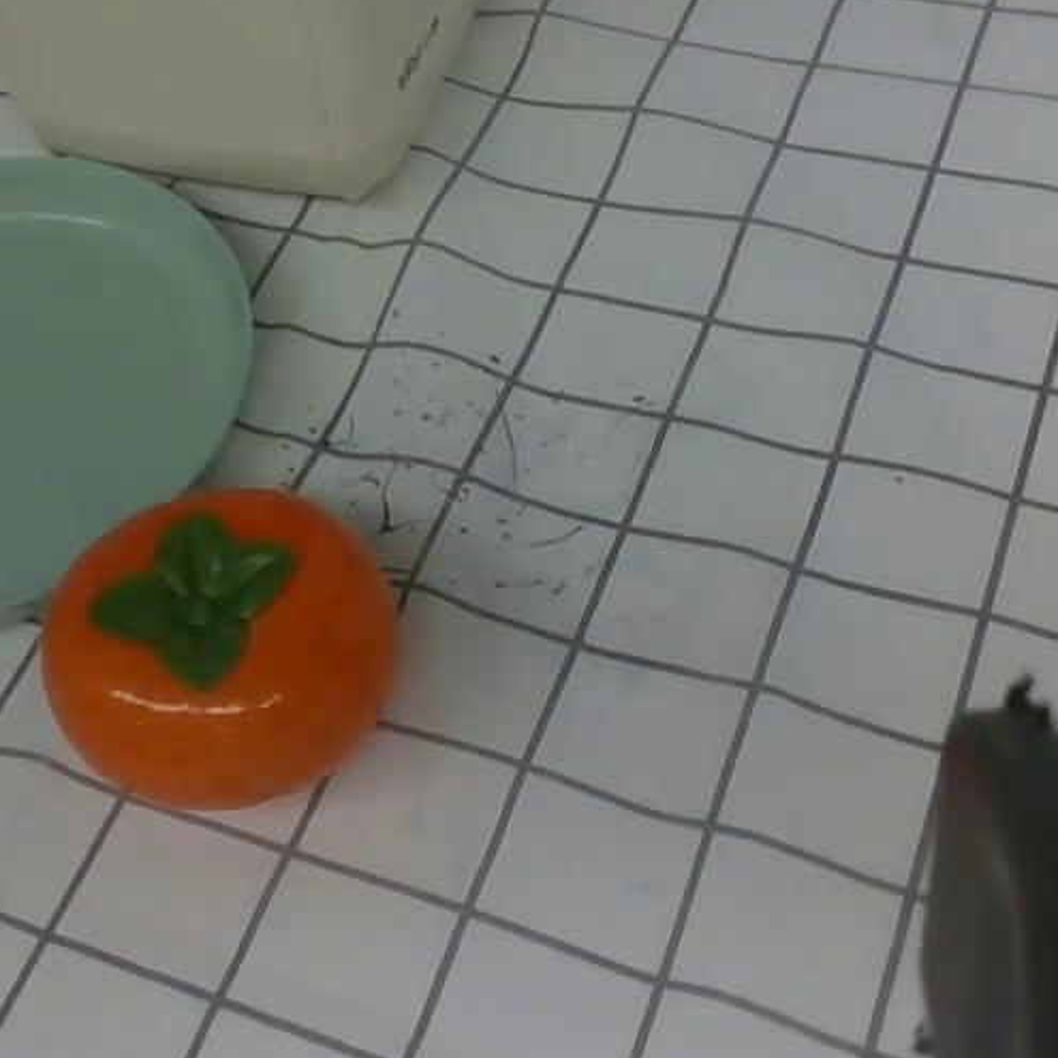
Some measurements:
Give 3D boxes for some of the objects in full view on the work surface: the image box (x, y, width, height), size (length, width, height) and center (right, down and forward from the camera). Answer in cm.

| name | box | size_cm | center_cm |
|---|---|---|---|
| orange persimmon | [41, 489, 359, 321] | [7.7, 7.6, 5.9] | [-7.3, 4.0, 48.7] |

